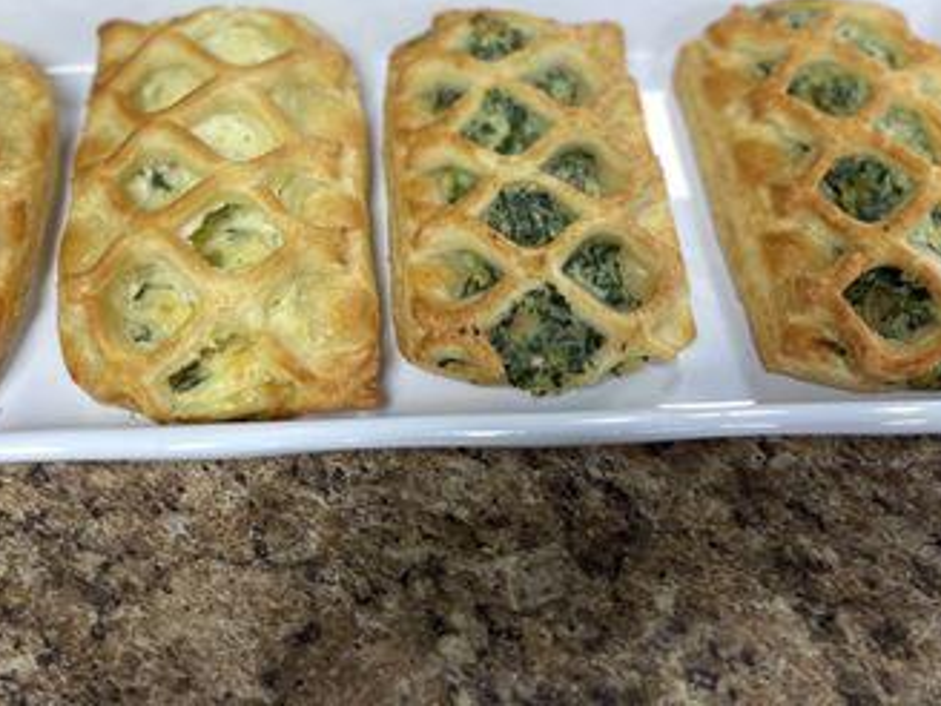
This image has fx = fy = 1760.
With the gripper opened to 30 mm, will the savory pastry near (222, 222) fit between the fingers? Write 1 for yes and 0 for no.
0
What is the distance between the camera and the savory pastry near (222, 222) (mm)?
435 mm
